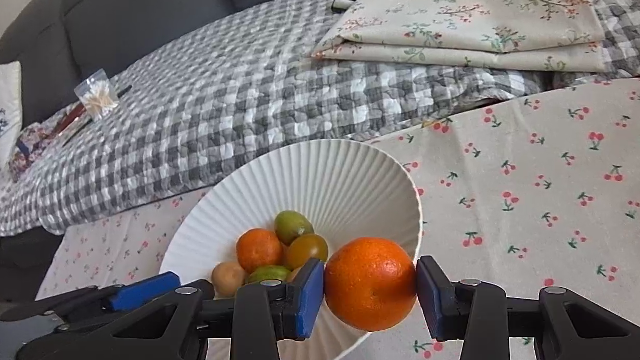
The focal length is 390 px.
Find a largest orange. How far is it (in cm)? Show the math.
Position in the image: (371, 276)
Edges: (370, 237), (370, 331)
Apparent span = 331 - 237 = 94 px
Physical span: about 3.3 cm
Distance from the camera = focal length * physical span / apparent span = 390 * 3.3 / 94 = 13.7 cm
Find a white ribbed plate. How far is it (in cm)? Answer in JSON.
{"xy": [350, 189], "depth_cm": 30.0}
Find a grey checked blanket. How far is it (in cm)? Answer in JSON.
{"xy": [235, 90], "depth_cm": 43.9}
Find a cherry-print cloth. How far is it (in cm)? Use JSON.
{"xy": [599, 189], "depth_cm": 24.3}
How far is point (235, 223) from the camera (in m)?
0.320
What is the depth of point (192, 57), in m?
0.643
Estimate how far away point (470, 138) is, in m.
0.314
